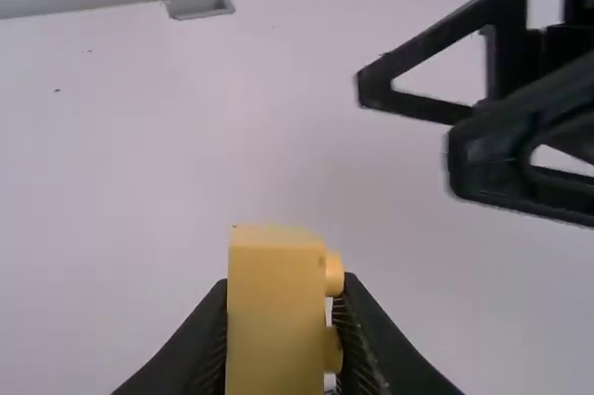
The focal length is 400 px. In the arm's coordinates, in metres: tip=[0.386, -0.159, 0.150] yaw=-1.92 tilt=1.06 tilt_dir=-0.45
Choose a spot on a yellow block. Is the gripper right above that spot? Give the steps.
Yellow block: at (276, 313)
Where the gripper would land: (286, 298)
Gap right in the picture ≈ -0.006 m
Gap up in the picture ≈ -0.007 m
Picture right, in the arm's axes = (cos(yaw), sin(yaw)) = (cos(-1.92), sin(-1.92)) = (-0.342, -0.940)
Picture up, in the arm's axes = (-sin(yaw), cos(yaw)) = (0.940, -0.342)
Move = gap right × picture right + gap up × picture up = -0.006 × (-0.342, -0.940) + (-0.007) × (0.940, -0.342) = (-0.005, 0.008) m
New position = tip + move = (0.386, -0.159) + (-0.005, 0.008) = (0.381, -0.151) m
Length of the move = √((-0.005)² + 0.008²) = 0.009 m
Lined up (within 0.02 m)? 0.009 < 0.02, so yes
